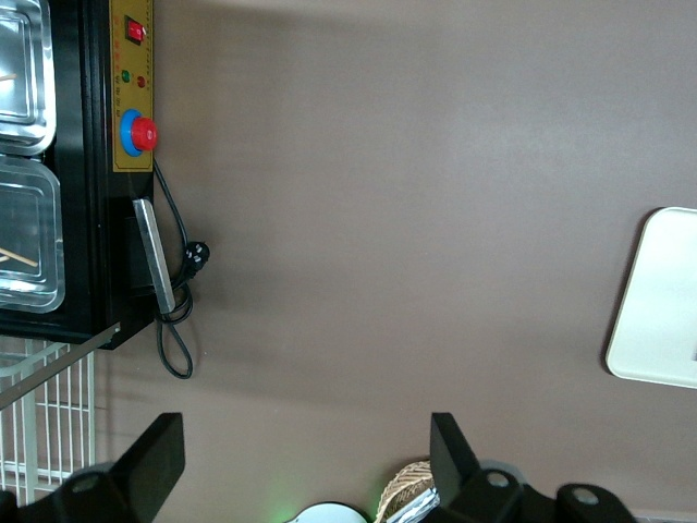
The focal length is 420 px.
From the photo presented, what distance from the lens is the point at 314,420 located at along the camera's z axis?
0.672 meters

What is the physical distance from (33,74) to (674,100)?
75.7 cm

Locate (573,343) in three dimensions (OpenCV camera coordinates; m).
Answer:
(0.325, 0.112, 0.616)

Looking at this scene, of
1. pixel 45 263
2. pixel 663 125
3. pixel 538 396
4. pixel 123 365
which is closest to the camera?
pixel 45 263

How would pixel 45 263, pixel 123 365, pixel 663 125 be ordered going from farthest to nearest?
pixel 123 365 → pixel 663 125 → pixel 45 263

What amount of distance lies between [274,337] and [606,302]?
487 mm

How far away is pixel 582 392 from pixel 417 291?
0.967 ft

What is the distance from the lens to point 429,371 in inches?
25.21

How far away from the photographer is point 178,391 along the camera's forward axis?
684mm

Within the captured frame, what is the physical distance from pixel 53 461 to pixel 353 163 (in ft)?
2.329

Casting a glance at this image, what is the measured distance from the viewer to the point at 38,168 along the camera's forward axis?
46.7 cm

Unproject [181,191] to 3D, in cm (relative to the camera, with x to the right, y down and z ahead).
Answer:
(-24.4, -10.9, 60.4)

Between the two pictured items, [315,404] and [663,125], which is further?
[315,404]

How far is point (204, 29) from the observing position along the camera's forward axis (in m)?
0.556

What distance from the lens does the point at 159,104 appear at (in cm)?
57.8

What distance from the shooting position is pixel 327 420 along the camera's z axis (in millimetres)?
670

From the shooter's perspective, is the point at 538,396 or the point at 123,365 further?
the point at 123,365

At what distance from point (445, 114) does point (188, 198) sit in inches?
14.83

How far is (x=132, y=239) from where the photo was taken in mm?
525

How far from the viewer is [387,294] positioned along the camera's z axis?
0.619 meters

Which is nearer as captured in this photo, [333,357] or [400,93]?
[400,93]

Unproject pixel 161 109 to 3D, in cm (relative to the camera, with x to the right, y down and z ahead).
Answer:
(-26.2, -21.7, 57.9)

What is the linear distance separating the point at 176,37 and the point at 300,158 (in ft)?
0.740
